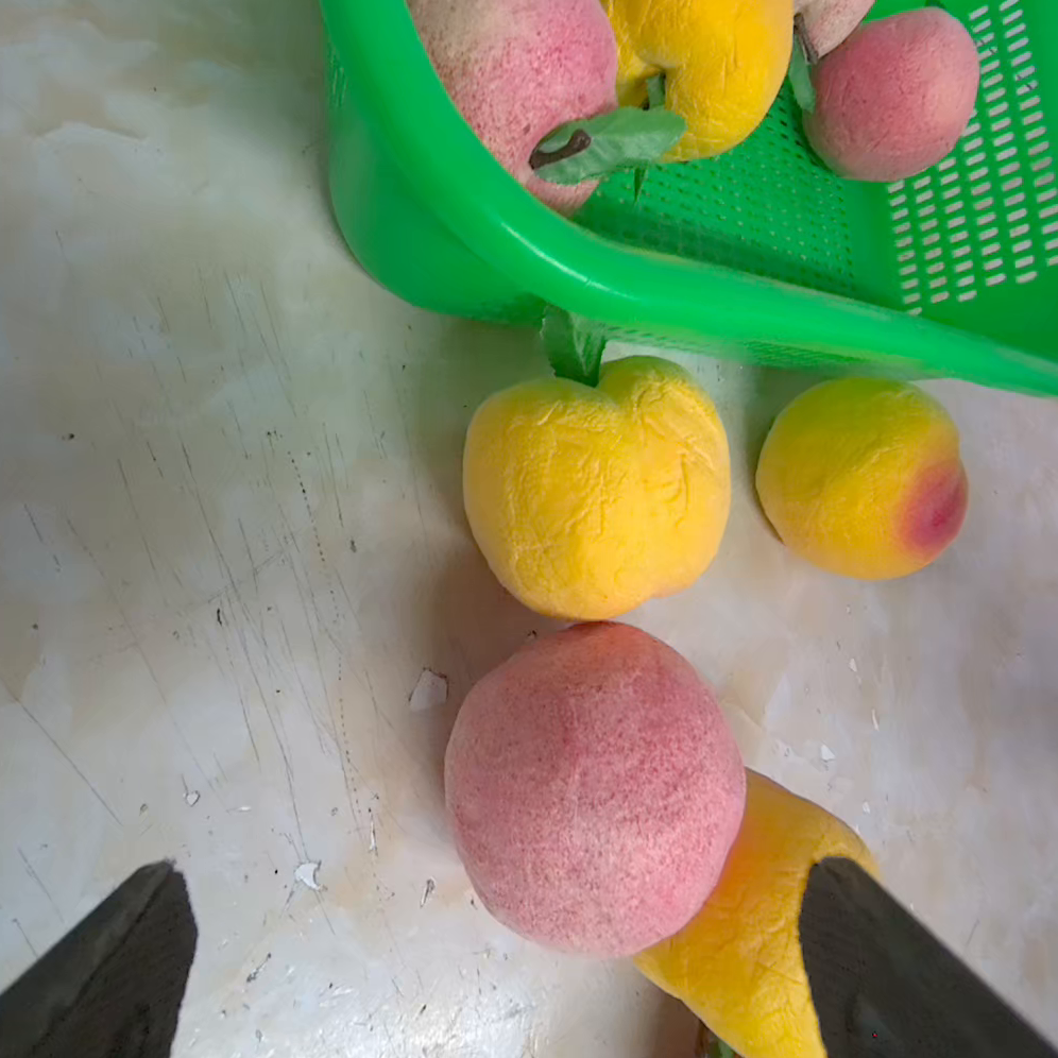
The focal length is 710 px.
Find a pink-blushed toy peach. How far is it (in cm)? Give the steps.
Location: (597, 785)
Edges: (460, 854), (729, 731)
Size in pixels = √((729 − 460)² + (854 − 731)²) = 296 px
True size ≈ 7.3 cm
Depth = focal length × true size ÷ size in pixels = 710 × 7.3 ÷ 296 = 17.5 cm
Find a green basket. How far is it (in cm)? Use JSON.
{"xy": [958, 272], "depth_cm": 35.8}
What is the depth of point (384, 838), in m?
0.200
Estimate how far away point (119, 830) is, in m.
0.167
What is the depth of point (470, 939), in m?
0.210
